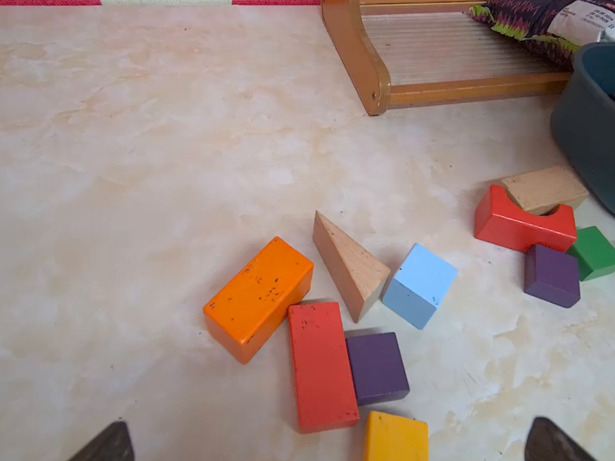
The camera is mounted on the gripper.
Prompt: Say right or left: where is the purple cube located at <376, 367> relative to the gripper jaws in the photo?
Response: Right.

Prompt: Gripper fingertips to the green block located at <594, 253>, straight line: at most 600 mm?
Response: Yes.

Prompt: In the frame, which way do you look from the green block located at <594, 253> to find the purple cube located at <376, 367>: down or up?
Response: Down.

